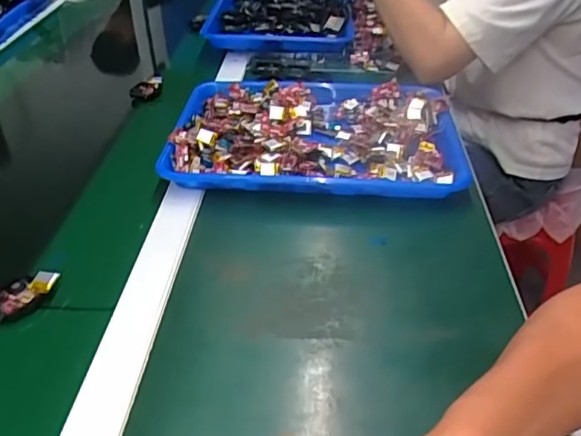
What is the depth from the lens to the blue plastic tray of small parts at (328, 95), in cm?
69.0
